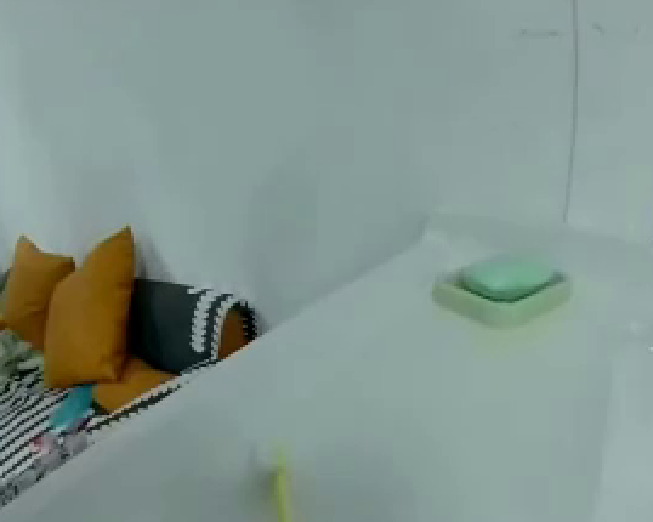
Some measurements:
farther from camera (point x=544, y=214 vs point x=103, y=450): Point x=544, y=214
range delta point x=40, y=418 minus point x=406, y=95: 36.9 centimetres
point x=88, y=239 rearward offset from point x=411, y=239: 62.7 centimetres
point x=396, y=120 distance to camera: 46.0 centimetres
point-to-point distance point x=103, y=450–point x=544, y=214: 44.5 centimetres
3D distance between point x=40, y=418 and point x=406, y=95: 115.1 centimetres
